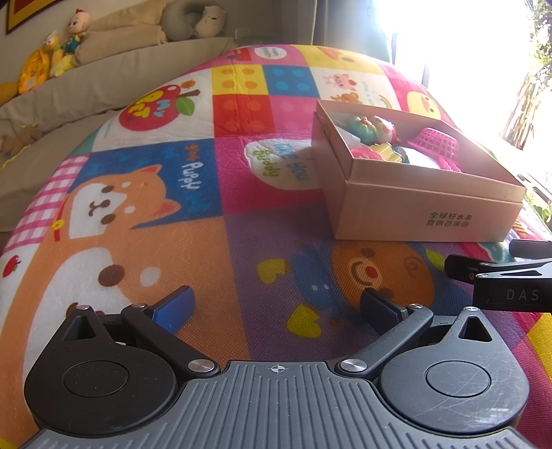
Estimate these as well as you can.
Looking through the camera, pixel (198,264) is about 177 millimeters away.
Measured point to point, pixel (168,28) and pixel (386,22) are 1251 millimeters apart.
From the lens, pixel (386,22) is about 1104 millimeters away.
